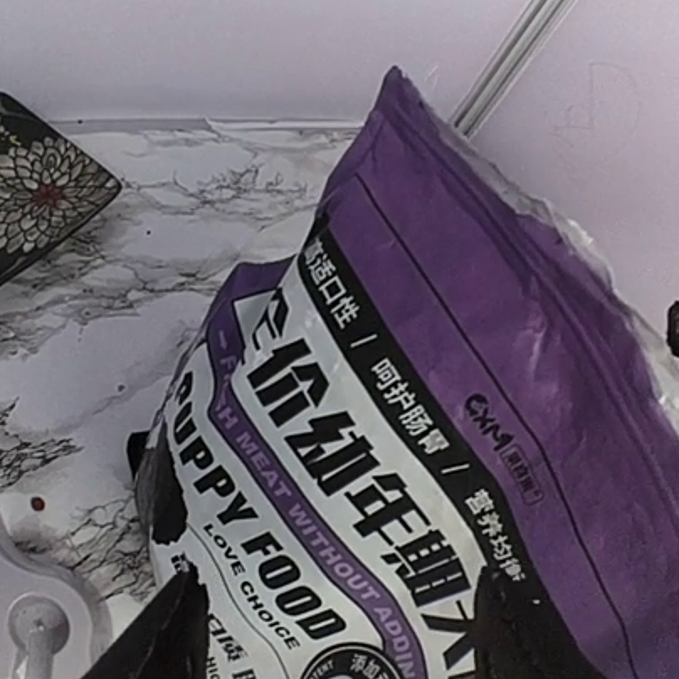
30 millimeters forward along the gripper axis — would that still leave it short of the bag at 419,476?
Yes

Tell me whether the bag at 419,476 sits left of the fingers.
No

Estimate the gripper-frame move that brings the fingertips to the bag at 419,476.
Right by 27 millimeters / down by 41 millimeters / forward by 79 millimeters

